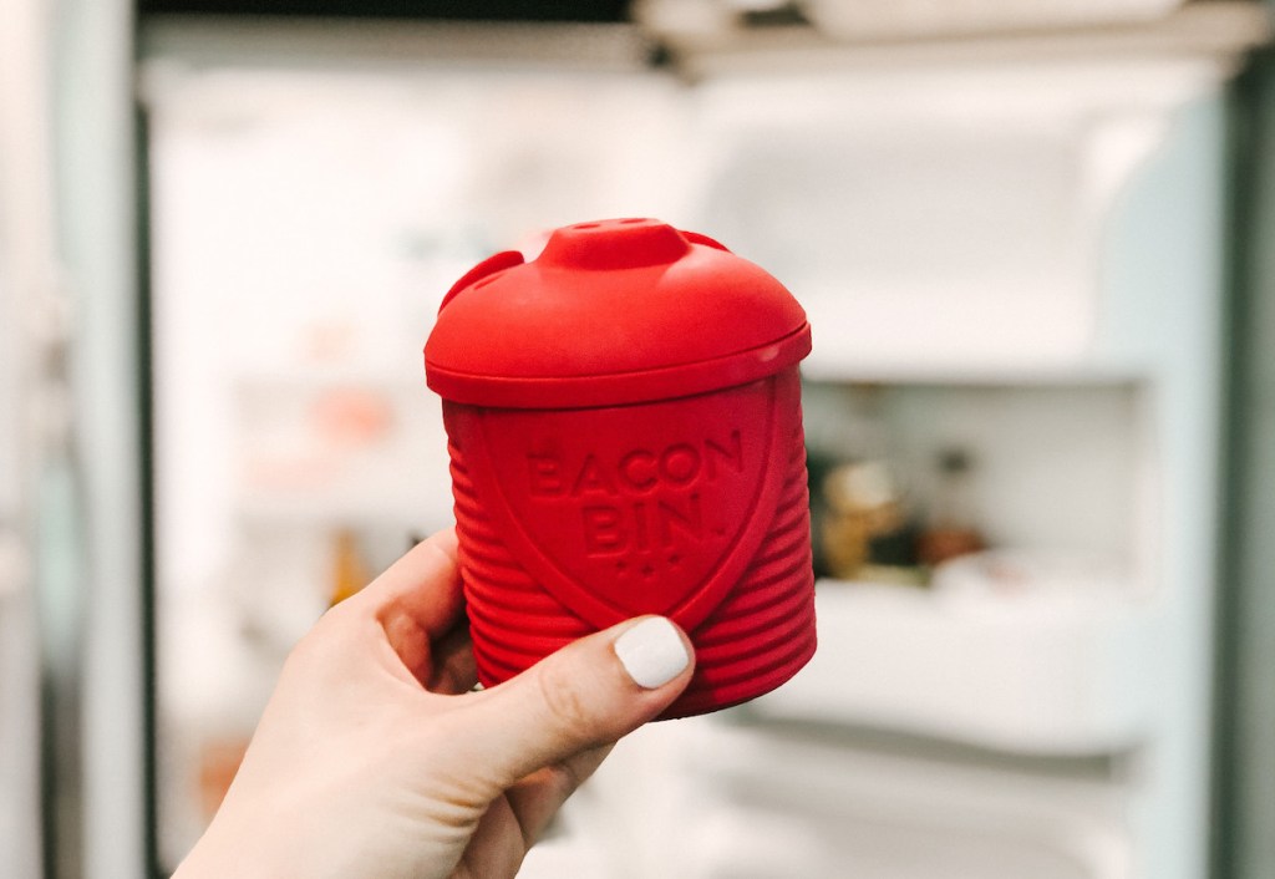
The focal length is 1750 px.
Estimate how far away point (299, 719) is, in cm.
47.5
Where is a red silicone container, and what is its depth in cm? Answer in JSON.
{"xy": [631, 452], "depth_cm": 41.2}
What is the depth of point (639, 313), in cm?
40.7
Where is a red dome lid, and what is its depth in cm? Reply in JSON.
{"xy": [613, 321], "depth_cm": 40.6}
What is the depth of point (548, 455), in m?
0.416
